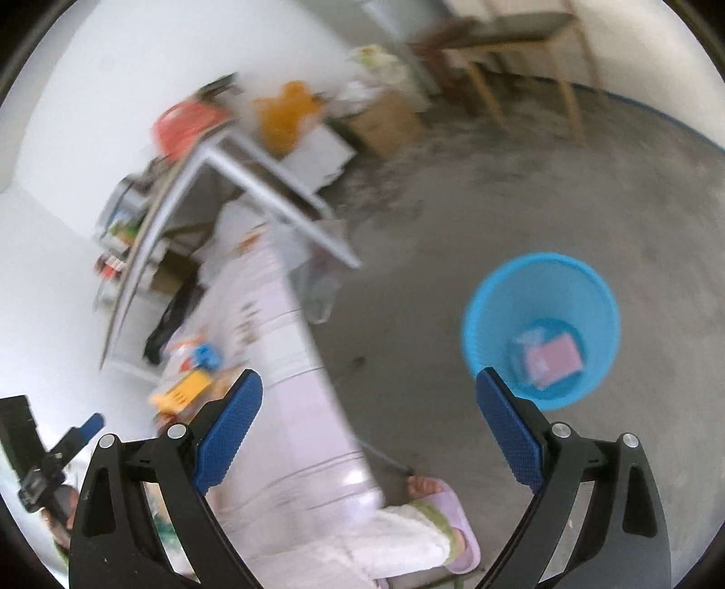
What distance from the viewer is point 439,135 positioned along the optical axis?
3.665ft

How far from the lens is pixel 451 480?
1.707 ft

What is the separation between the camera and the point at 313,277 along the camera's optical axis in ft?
3.573

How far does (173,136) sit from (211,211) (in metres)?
0.974

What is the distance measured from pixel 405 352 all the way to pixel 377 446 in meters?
0.274

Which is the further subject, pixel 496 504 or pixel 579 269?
pixel 496 504

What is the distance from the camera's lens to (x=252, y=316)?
1.181ft

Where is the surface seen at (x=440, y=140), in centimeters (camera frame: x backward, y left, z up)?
(-109.4, -31.9, 71.4)

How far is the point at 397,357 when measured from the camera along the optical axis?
770mm

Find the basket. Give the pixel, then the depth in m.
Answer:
(539,326), 0.501 m

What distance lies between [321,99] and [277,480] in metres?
1.895

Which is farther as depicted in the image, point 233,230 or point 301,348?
point 233,230

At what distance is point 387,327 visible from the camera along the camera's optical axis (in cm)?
84.0

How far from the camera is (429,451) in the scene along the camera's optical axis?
589 millimetres

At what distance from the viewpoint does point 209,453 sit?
6.6 cm

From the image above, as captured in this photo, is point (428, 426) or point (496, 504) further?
point (428, 426)

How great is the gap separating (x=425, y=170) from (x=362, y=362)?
80.2 centimetres

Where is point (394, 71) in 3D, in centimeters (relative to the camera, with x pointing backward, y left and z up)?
(-114.2, -13.4, 123.2)
